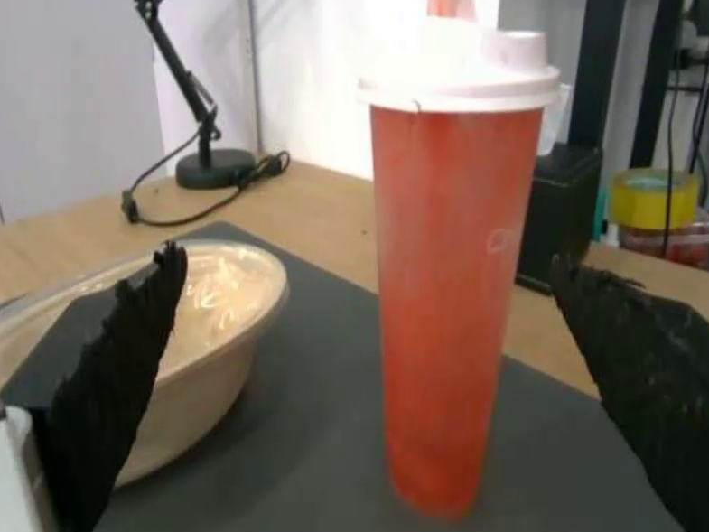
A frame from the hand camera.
Prompt: Is the cup near column 453, row 282 out past 30 centimetres from the camera? (Y/N)
Response: N

Prompt: For this image, determine the depth of the spot at pixel column 653, row 71. (Unit: cm) Digits only.
Response: 102.8

Prompt: Who's closer to the camera, the spot at pixel column 424, row 178 or the spot at pixel column 186, row 215?
Response: spot at pixel column 424, row 178

Prompt: farther from camera: the spot at pixel column 340, row 167 than the spot at pixel column 435, row 314? (Y/N)
Response: Y

Prompt: What depth would a depth sensor at the camera report for the spot at pixel column 650, row 83, in cm? Digits only.
Response: 103.6

Prompt: Depth to the spot at pixel column 110, row 120, please. (Unit: cm) Digits only.
Response: 109.3

